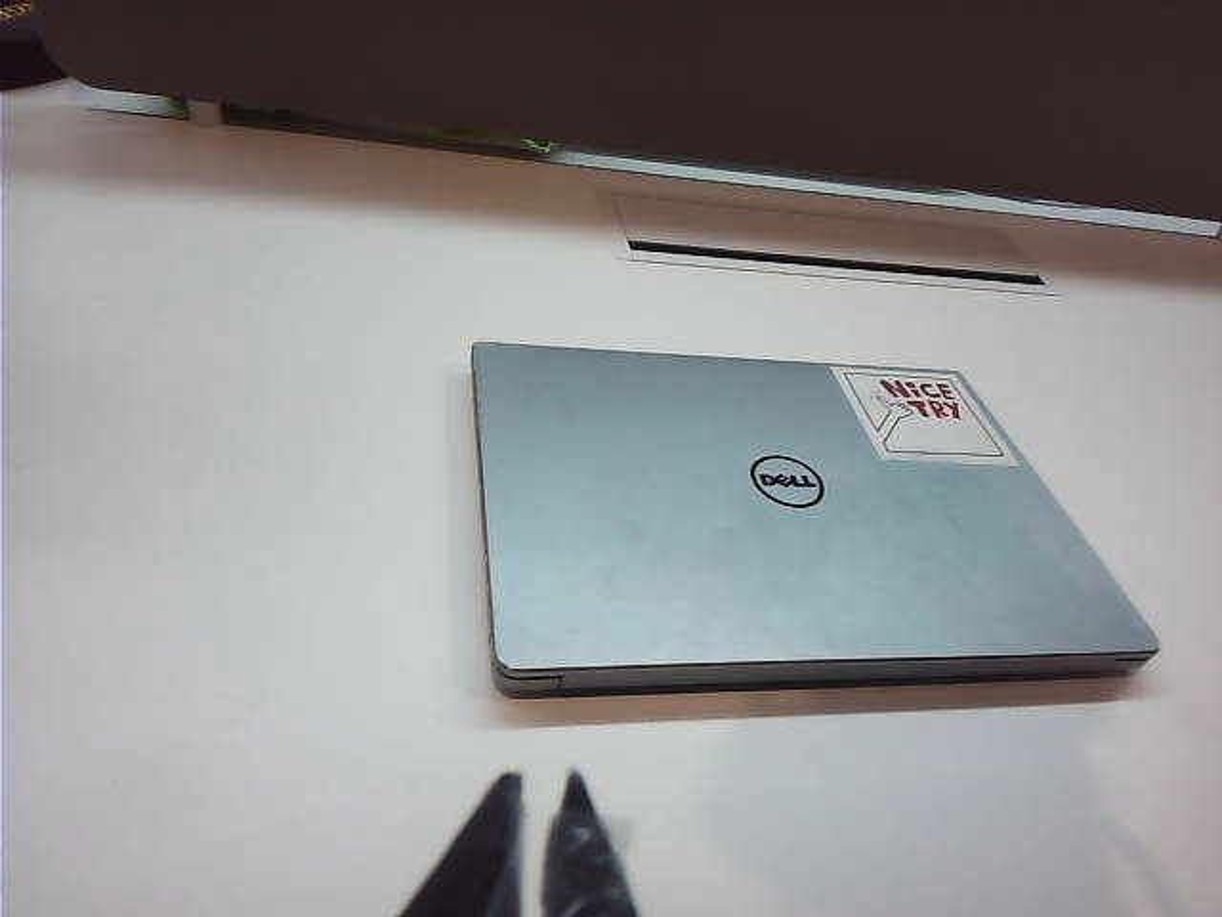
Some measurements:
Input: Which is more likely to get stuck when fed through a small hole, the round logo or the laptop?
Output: the laptop
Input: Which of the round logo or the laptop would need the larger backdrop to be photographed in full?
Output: the laptop
